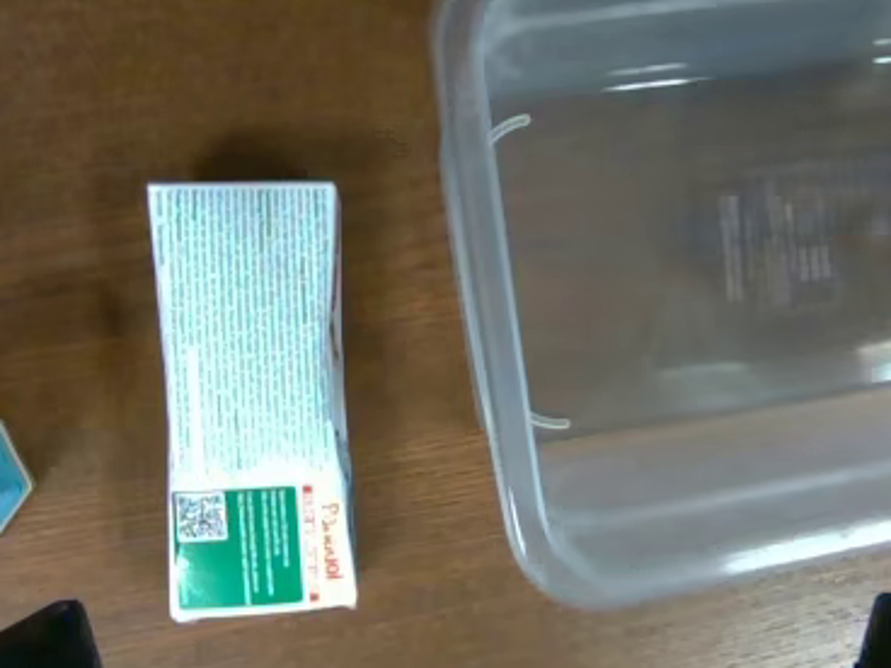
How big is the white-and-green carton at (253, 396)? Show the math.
True span ≈ 11.8 cm
Opposite edges: (242, 185), (265, 613)
Span in pixels = sqrt((265 - 242)^2 + (613 - 185)^2) = 429 px
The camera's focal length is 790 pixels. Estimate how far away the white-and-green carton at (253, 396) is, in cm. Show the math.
Distance = focal length * true span / span in pixels = 790 * 11.8 / 429 = 21.7 cm
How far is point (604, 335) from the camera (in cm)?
26.3
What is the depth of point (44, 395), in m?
0.23
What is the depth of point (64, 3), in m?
0.24
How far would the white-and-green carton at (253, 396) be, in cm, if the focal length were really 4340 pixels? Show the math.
Distance = focal length * true span / span in pixels = 4340 * 11.8 / 429 = 119.4 cm
